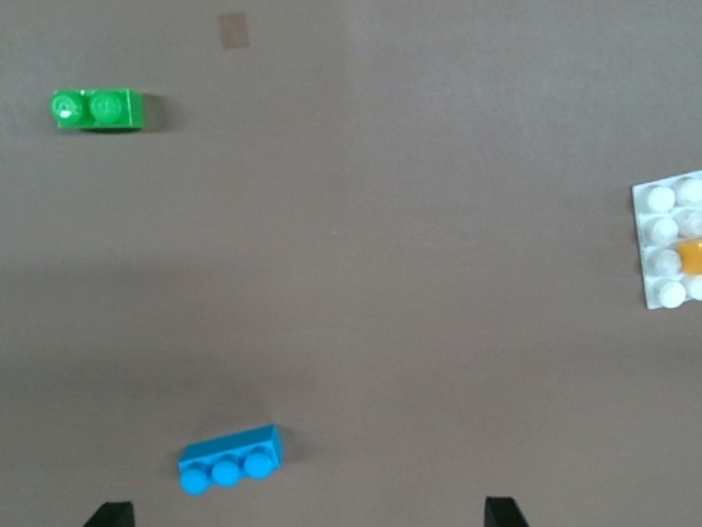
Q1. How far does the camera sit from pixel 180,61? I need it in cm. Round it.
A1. 53 cm from the camera.

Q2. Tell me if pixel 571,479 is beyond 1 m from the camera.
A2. No

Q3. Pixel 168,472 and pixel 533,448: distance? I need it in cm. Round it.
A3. Around 39 cm, point to point.

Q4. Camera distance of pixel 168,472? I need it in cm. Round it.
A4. It's 61 cm away.

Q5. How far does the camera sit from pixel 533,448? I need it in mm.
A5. 620 mm from the camera.

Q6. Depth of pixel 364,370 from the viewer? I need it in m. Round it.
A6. 0.60 m, roughly.

